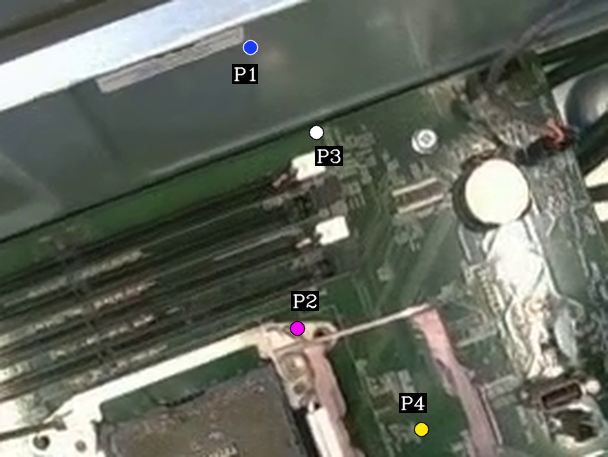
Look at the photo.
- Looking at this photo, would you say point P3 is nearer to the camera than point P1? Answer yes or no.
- No
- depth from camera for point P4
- 28.0cm
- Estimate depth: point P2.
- 27.8cm
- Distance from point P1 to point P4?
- 14.6cm
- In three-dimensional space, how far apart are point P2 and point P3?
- 6.3cm
